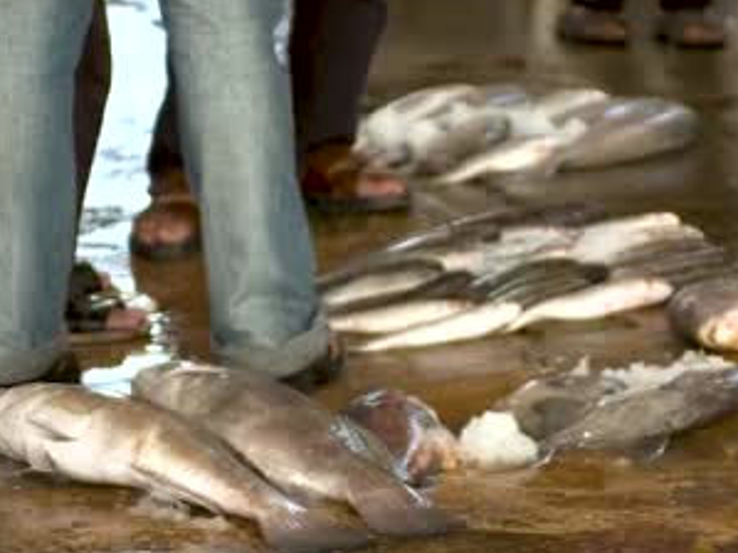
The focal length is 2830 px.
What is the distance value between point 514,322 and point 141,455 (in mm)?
1332

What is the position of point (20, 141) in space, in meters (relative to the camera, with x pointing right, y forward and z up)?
(-0.60, 4.90, 0.23)

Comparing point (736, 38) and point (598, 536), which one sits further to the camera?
point (736, 38)

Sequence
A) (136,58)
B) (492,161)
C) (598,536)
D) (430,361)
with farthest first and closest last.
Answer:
(136,58) → (492,161) → (430,361) → (598,536)

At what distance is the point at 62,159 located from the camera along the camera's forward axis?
16.4ft

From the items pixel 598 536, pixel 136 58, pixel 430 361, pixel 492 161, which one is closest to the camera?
pixel 598 536

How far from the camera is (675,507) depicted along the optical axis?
14.8ft

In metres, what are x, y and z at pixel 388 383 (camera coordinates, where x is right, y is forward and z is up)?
(0.04, 5.32, -0.20)

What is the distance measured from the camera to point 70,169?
5026mm

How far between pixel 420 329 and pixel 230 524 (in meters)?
1.22

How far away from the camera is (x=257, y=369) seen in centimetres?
511

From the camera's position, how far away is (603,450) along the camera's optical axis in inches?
190

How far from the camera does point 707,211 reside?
6707 millimetres

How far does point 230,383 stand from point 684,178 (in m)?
2.64

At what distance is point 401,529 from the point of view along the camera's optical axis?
436cm

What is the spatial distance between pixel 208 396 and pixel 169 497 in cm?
22

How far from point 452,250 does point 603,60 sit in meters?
3.05

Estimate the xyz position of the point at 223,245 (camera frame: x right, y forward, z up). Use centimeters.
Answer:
(-26, 504, 5)

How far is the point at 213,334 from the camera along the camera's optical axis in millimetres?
5188

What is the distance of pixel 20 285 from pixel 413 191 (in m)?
2.16

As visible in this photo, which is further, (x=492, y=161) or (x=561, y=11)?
(x=561, y=11)

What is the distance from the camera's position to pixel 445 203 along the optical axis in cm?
690
